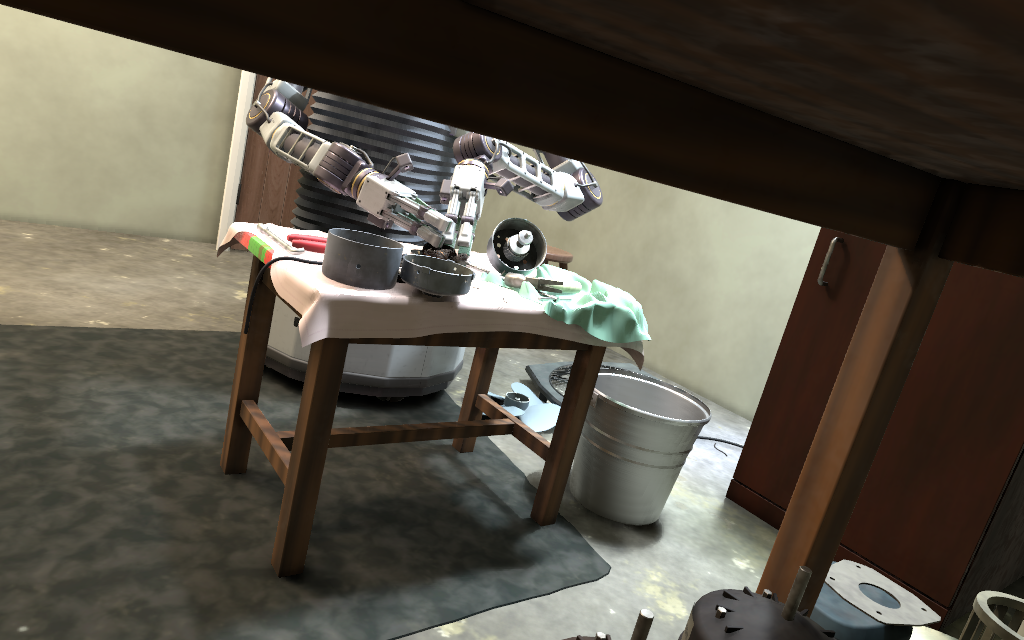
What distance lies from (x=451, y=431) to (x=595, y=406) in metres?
0.299

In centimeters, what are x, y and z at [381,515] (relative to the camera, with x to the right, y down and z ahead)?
(-23.4, 35.0, 118.7)

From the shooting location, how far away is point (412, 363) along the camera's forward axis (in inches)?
64.13

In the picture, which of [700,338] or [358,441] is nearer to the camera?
[358,441]

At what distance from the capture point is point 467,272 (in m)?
0.969

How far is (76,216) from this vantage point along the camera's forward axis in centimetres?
259.8

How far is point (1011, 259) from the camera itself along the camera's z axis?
63.9cm

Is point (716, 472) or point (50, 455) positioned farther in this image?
point (716, 472)

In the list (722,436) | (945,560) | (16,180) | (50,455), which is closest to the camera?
(50,455)

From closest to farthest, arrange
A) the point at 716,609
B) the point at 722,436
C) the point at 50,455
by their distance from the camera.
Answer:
1. the point at 716,609
2. the point at 50,455
3. the point at 722,436

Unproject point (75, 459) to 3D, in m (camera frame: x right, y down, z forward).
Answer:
(-0.739, 0.236, 1.122)

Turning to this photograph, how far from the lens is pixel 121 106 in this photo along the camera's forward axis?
2566 millimetres

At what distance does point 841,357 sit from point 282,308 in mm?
1276

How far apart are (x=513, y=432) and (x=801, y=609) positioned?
0.679 metres

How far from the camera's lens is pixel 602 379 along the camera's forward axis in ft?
5.012

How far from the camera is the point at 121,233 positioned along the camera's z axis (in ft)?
8.868

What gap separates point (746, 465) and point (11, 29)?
2.773 m

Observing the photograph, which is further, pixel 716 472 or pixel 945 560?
pixel 716 472

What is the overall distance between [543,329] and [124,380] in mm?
984

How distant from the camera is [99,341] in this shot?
5.293 ft

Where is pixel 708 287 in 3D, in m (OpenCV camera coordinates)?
(0.739, -0.122, 2.492)

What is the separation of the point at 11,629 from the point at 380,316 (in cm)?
55.7

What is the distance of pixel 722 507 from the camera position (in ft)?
5.195
